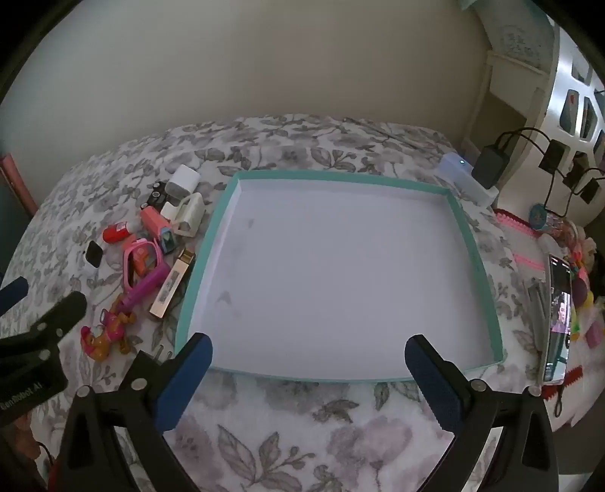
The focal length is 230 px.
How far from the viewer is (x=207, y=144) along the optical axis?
383 millimetres

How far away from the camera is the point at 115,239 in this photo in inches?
9.93

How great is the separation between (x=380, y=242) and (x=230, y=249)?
164mm

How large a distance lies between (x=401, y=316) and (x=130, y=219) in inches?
15.37

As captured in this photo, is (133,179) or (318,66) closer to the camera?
(133,179)

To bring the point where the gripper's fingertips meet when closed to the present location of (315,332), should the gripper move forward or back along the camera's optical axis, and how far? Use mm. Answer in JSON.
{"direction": "forward", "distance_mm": 67}

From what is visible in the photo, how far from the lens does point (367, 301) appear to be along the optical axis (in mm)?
210

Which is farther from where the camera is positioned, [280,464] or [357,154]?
[357,154]

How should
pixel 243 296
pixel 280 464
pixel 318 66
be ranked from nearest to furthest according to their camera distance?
pixel 280 464 → pixel 243 296 → pixel 318 66

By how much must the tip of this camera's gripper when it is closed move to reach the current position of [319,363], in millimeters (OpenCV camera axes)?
(9, 44, 53)

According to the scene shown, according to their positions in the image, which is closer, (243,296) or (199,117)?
(243,296)

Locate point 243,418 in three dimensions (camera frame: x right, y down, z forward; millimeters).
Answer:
(-52, 124, 156)

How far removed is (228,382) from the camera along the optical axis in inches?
6.80

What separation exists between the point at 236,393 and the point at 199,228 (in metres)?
0.196

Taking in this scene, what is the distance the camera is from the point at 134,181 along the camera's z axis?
0.330 meters

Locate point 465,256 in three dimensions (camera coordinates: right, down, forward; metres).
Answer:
(0.192, -0.012, 0.234)

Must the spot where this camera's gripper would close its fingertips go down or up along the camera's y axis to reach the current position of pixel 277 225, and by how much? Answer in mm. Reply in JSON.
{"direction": "up", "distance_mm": 83}

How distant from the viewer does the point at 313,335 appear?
19.5 centimetres

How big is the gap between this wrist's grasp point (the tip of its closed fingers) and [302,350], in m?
0.068

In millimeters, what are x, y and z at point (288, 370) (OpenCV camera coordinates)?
(-15, 86, 179)

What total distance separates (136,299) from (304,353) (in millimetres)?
180

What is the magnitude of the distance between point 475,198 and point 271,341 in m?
0.370

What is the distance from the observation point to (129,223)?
0.835 ft

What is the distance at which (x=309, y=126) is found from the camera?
1.328 ft

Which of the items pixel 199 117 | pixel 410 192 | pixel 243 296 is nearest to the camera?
pixel 243 296

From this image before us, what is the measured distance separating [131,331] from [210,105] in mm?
540

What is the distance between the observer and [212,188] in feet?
1.001
